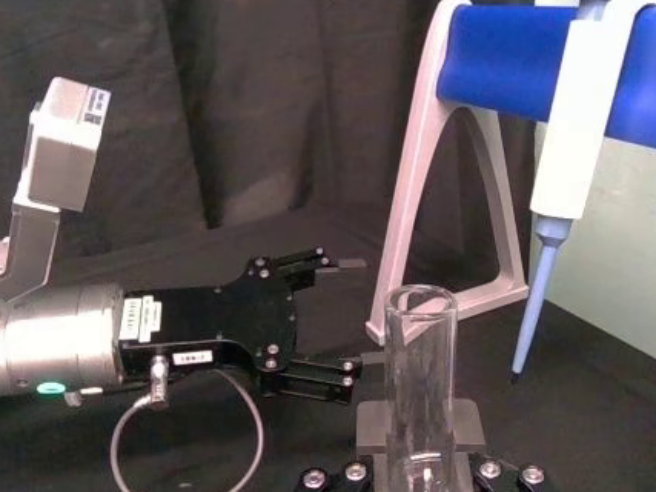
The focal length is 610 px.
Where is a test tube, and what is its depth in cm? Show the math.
Pixel: (424, 423)
Edge pixels: (391, 414), (452, 413)
Size in pixels = sqrt((452 - 391)^2 + (414 - 413)^2) = 61 px
Physical size: about 1.5 cm
Depth = focal length * physical size / size in pixels = 610 * 1.5 / 61 = 15.0 cm
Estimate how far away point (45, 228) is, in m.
0.263
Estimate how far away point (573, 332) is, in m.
0.530
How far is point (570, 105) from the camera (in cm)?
30.9
